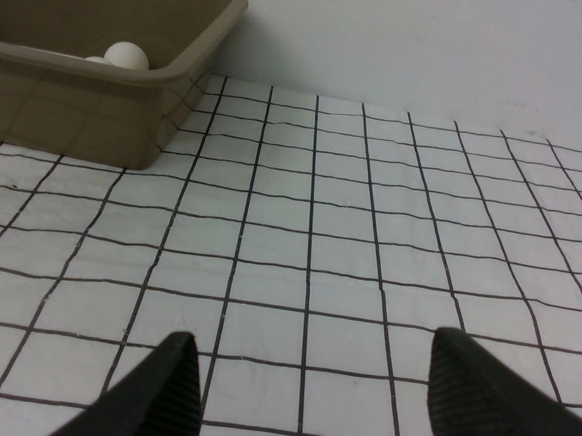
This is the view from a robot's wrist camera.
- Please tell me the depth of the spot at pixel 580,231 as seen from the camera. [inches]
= 17.5
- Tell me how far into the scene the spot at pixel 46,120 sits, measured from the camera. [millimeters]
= 397
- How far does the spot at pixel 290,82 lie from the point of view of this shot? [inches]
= 22.8
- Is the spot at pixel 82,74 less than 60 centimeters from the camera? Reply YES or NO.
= YES
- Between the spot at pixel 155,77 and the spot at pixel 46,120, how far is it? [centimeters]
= 10.5
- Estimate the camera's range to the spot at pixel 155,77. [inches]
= 13.6
